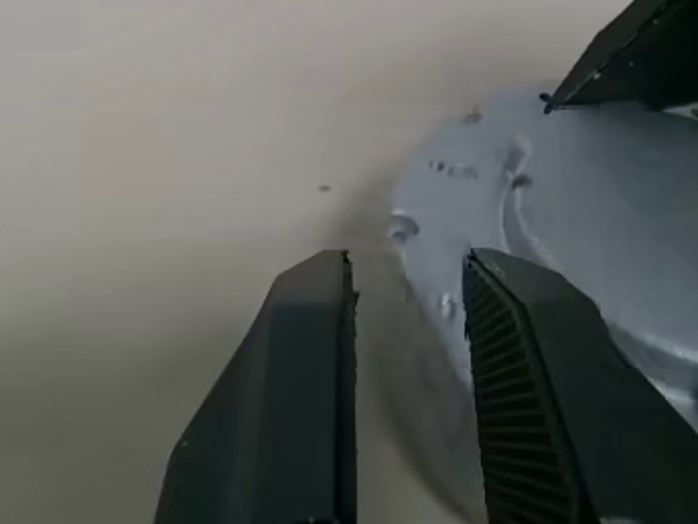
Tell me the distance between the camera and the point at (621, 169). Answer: It's roughly 132 millimeters from the lens.
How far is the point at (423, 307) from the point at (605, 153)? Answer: 46 millimeters
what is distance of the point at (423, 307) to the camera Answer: That's 114 millimeters.
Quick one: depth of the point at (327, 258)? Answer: I'd estimate 94 millimeters.
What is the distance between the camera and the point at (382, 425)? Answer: 137 millimeters, roughly.
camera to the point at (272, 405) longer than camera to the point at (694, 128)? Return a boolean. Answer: False
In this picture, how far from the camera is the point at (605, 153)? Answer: Roughly 135 millimeters from the viewpoint.
